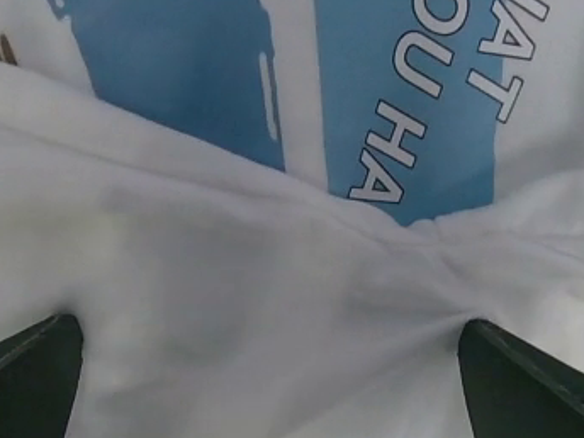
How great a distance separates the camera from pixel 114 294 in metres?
0.142

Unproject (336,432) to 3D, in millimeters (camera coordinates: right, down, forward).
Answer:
(11, 50, 155)

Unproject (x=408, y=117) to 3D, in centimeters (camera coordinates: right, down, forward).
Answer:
(2.5, -2.1, 14.4)

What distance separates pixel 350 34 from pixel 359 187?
0.032m

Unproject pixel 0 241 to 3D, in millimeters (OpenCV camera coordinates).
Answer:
(-61, 5, 137)

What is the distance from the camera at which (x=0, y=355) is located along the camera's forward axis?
0.113m

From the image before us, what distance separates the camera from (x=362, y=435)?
6.11 inches

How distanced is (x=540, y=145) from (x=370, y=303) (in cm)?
5.1

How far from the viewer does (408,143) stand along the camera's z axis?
145 millimetres

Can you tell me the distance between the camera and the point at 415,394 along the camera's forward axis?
154mm

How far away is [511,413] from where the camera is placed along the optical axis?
0.117 metres

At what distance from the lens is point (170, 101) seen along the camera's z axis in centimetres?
13.7

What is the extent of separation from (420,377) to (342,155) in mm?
55

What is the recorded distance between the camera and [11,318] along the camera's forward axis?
0.140 m

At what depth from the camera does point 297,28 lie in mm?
136

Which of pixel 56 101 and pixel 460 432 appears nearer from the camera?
pixel 56 101

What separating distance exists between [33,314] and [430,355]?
8.9cm

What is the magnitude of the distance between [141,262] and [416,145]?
6.4 centimetres

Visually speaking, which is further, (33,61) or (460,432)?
(460,432)

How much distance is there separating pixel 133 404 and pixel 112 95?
0.068m
